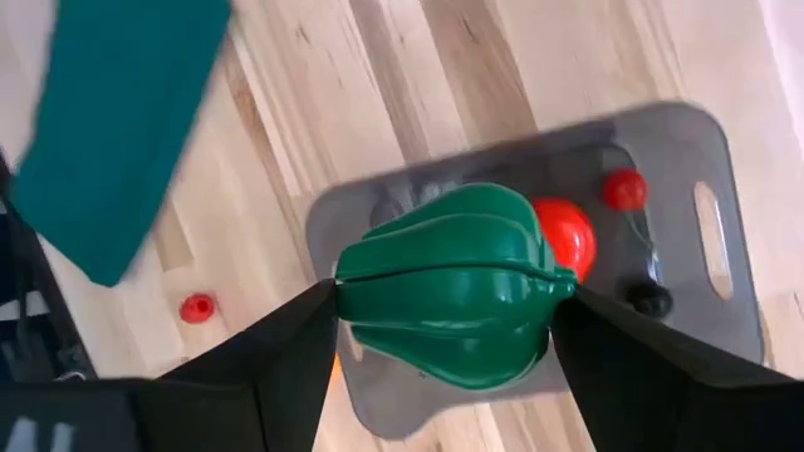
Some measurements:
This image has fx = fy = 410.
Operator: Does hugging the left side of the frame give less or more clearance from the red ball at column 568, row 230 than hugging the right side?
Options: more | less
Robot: more
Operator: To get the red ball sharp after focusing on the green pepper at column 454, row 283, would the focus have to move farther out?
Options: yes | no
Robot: yes
